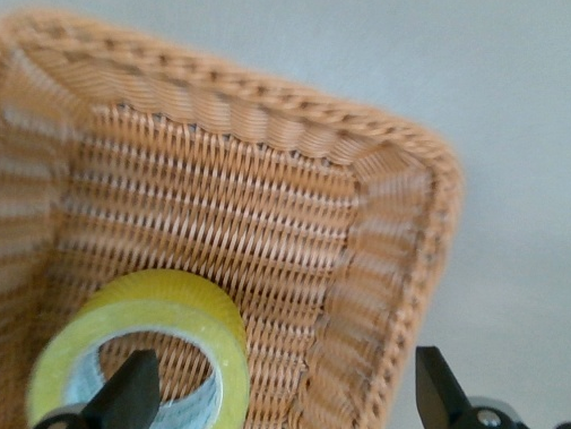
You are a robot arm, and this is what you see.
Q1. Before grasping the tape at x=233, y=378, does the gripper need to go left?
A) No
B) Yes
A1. B

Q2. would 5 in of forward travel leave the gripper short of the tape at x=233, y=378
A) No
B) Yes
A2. A

